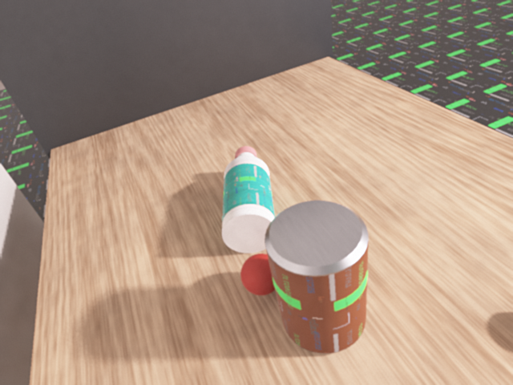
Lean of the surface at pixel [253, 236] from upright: 0 degrees
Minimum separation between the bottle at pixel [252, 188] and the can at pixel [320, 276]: 5.7 centimetres
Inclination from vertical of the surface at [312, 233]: 90 degrees
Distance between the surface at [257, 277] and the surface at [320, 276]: 10.8 centimetres
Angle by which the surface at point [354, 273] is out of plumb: 0 degrees
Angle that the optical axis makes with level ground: 38 degrees
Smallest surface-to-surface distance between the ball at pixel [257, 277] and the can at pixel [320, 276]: 0.9 centimetres
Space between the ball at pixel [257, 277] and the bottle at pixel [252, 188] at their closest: 2.7 centimetres
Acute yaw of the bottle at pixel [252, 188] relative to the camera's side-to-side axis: 87 degrees
